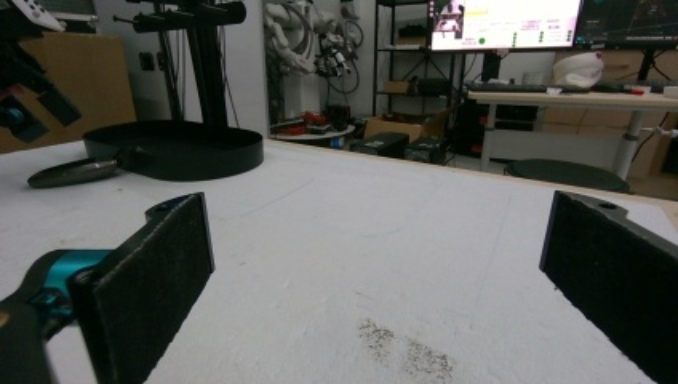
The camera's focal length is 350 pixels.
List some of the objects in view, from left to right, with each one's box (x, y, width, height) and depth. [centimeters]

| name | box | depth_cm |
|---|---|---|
| white desk | [0, 142, 651, 242] | 23.6 |
| cardboard box | [0, 32, 136, 122] | 125.6 |
| black round tray | [83, 120, 181, 61] | 51.9 |
| white desk | [272, 125, 83, 24] | 231.5 |
| black storage case | [352, 131, 57, 27] | 177.6 |
| cardboard box | [365, 109, 88, 33] | 255.2 |
| cardboard box | [384, 82, 25, 12] | 283.0 |
| cardboard box | [397, 37, 30, 9] | 291.0 |
| computer monitor | [429, 0, 153, 53] | 152.7 |
| white desk | [469, 91, 209, 88] | 147.8 |
| black round stool | [505, 158, 125, 36] | 102.7 |

